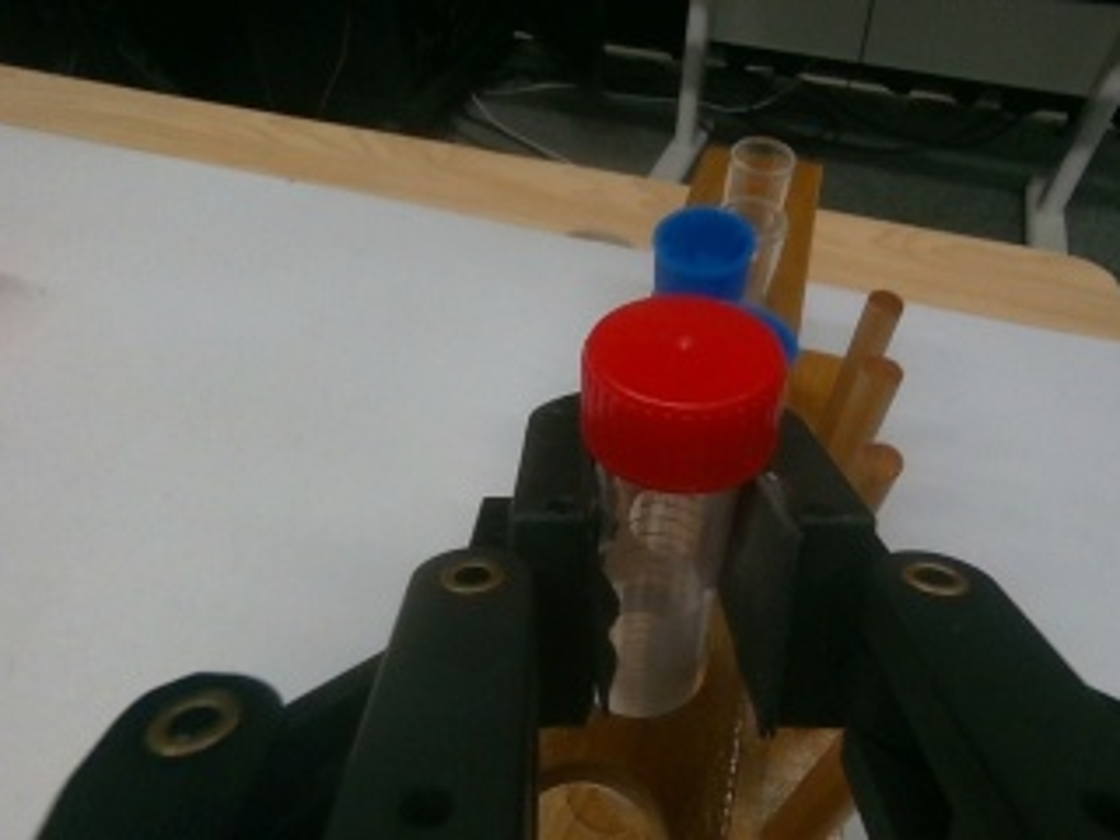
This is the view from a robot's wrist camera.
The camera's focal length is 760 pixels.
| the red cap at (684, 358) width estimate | 2.1 cm |
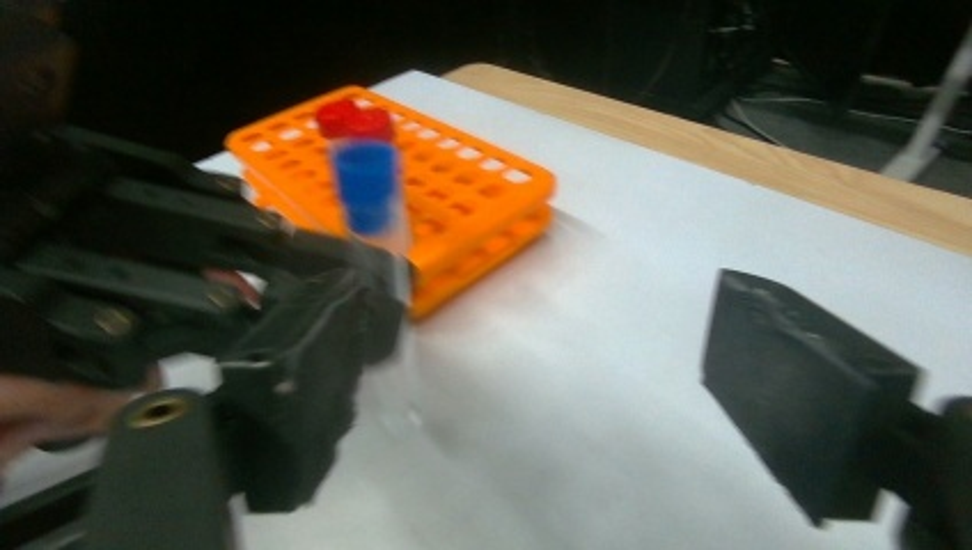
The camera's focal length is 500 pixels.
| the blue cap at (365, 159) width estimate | 1.2 cm |
